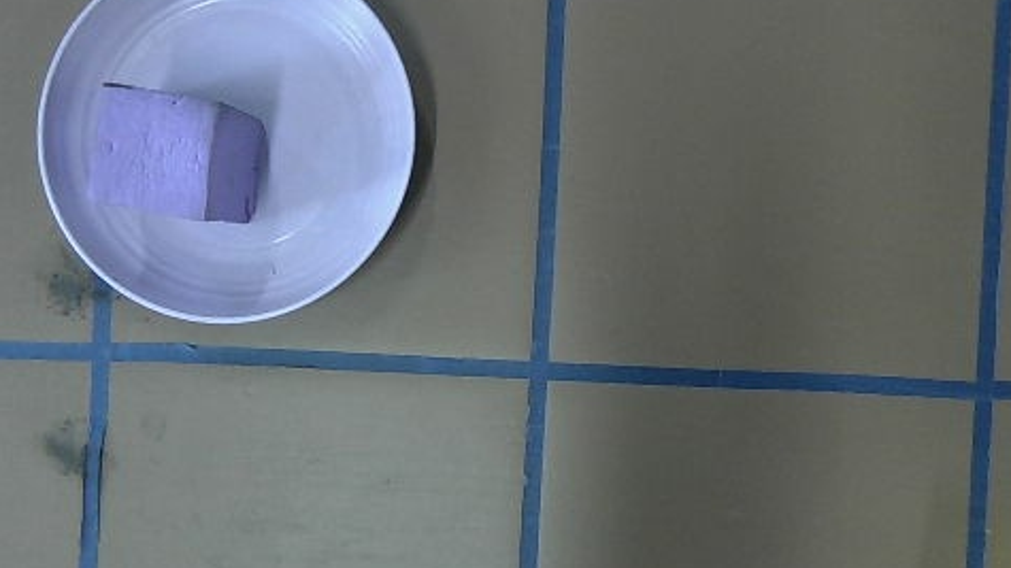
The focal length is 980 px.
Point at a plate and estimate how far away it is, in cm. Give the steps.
Position in the image: (250, 28)
Opposite edges: (39, 132), (413, 132)
Size in the image = 413 - 39 = 374 px
Real size ~ 19.7 cm
Distance from the camera = focal length * real size / size in the image = 980 * 19.7 / 374 = 51.6 cm
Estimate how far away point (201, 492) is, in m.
0.539
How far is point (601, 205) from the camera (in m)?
0.536
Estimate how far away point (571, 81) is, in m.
0.537
